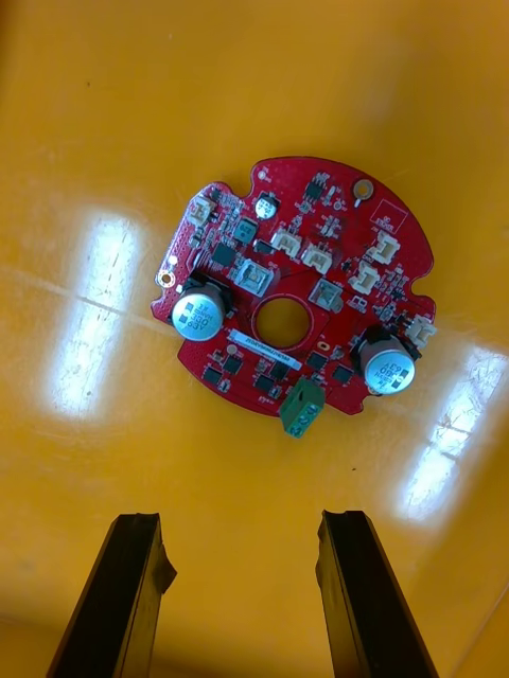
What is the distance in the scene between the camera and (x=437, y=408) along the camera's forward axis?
0.527 ft

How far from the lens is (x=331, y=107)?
13.4cm

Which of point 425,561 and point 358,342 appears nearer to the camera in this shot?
point 358,342

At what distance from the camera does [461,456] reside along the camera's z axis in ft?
0.55

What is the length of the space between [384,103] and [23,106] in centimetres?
11.7

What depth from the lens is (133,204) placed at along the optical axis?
0.14m

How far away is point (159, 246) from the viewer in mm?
144

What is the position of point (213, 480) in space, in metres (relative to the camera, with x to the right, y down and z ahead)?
(-0.012, 0.061, 0.167)

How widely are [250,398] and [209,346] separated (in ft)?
0.08

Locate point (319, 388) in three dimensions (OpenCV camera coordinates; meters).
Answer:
(0.027, 0.021, 0.149)

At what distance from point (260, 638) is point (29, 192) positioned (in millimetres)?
209

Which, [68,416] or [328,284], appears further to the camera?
[68,416]

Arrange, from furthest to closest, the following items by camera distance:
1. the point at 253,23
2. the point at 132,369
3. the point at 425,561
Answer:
the point at 425,561, the point at 132,369, the point at 253,23

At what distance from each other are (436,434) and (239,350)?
8.6 cm

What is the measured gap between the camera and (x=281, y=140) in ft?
0.45

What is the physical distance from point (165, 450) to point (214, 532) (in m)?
0.04

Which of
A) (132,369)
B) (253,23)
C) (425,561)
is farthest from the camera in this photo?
(425,561)

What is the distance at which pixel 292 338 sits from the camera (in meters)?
0.15

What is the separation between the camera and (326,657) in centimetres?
19.1

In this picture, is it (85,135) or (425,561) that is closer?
(85,135)

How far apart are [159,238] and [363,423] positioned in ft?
0.34

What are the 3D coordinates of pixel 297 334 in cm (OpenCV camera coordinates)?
(1.9, 0.2, 14.8)

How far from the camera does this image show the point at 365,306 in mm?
139
